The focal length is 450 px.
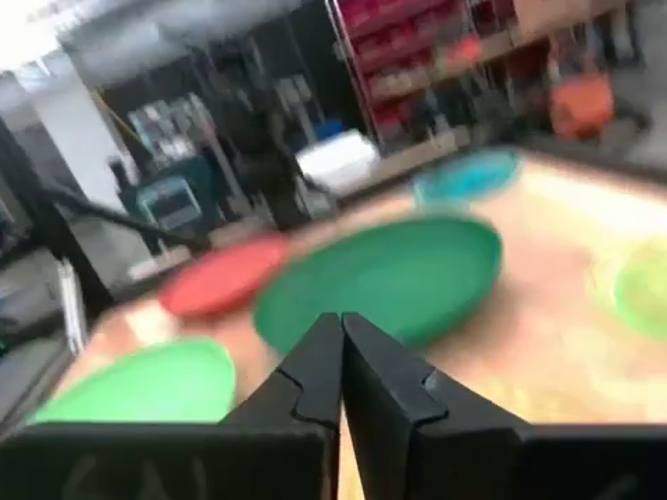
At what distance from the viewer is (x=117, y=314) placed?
0.730 m

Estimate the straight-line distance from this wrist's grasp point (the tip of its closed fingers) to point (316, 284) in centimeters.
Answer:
40.4

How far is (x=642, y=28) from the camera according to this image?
3.557 meters

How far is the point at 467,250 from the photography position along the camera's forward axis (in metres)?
0.451

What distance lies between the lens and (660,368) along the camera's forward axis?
0.285 meters

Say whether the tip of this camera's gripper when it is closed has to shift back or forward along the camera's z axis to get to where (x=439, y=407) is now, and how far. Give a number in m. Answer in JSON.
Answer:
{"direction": "back", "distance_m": 0.047}

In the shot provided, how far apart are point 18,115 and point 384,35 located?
9.787 feet

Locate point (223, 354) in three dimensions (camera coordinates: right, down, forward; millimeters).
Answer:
(-102, 96, 403)

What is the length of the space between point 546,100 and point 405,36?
1121 mm

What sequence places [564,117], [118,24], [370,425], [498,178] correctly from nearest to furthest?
1. [370,425]
2. [498,178]
3. [564,117]
4. [118,24]

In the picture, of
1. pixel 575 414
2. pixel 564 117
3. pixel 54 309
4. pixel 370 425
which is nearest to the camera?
pixel 370 425

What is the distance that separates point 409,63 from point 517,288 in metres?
3.430

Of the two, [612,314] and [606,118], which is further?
[606,118]

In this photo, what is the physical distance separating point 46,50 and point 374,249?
3.944 meters

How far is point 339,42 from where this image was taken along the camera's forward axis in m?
3.412

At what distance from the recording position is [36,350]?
27.79 inches

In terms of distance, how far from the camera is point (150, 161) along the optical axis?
2405 millimetres

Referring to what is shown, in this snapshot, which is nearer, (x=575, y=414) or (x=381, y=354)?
(x=381, y=354)

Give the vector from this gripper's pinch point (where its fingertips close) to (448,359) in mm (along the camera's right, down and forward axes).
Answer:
(87, 65, 245)

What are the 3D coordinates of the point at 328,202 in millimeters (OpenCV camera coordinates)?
(-10, -80, 759)

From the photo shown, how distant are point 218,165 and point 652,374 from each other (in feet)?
7.266

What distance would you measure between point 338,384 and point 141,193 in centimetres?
235.9

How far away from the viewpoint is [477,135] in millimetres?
790

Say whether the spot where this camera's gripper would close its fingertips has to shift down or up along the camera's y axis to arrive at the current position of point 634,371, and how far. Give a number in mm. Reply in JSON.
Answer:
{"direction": "down", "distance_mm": 55}

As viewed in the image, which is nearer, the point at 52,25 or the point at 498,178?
the point at 498,178

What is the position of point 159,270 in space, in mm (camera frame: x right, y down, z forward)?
(-318, 37, 790)

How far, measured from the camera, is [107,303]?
2.433ft
